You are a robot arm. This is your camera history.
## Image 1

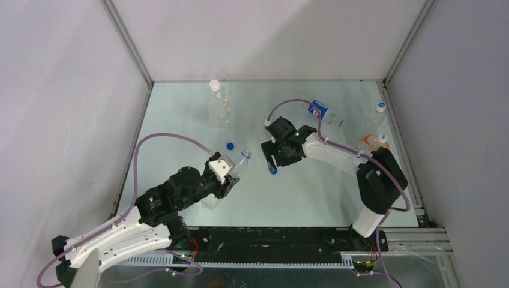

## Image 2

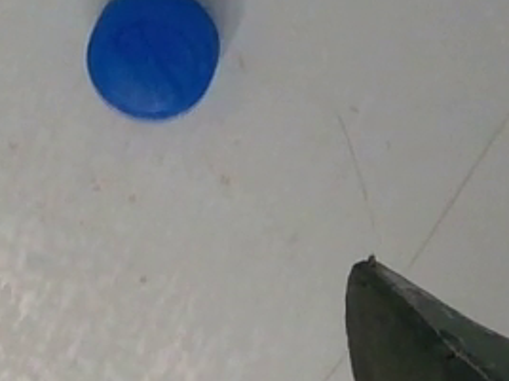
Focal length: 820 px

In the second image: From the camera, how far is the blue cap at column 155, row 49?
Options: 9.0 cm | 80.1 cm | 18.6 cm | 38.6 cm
18.6 cm
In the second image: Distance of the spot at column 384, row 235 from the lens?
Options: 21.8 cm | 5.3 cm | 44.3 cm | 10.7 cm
21.8 cm
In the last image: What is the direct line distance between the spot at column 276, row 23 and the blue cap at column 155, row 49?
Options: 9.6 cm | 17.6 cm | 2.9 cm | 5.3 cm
2.9 cm
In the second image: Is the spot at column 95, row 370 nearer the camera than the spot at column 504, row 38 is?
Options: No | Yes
No
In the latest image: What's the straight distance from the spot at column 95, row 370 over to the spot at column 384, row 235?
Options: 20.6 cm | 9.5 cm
9.5 cm
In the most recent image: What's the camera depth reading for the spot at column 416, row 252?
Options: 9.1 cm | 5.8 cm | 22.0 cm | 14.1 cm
22.0 cm
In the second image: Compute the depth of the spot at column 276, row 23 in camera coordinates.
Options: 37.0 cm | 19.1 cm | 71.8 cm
19.1 cm
